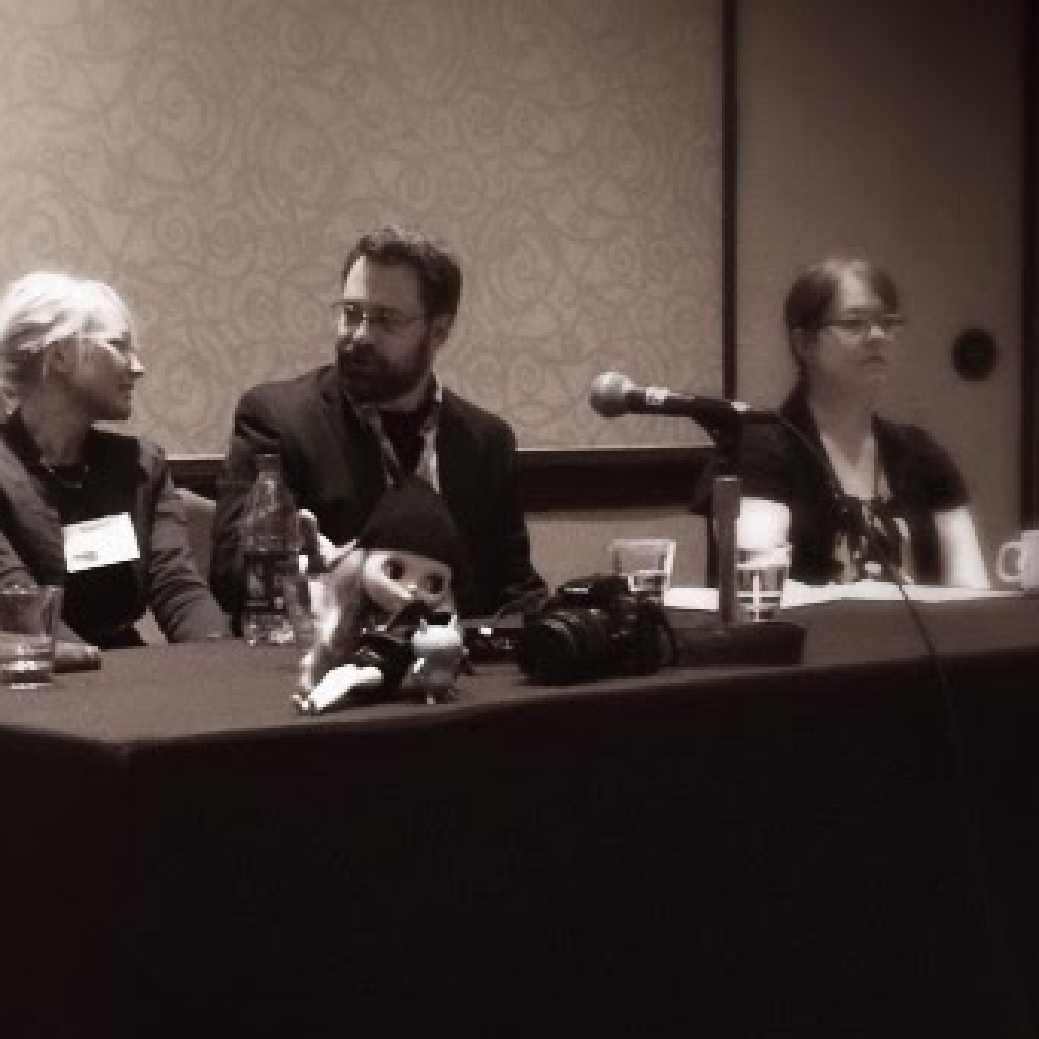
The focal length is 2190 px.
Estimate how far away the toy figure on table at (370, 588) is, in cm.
211.7
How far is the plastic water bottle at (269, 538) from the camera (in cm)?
277.0
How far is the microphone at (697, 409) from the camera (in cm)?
224.2
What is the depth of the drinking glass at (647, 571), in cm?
259.4
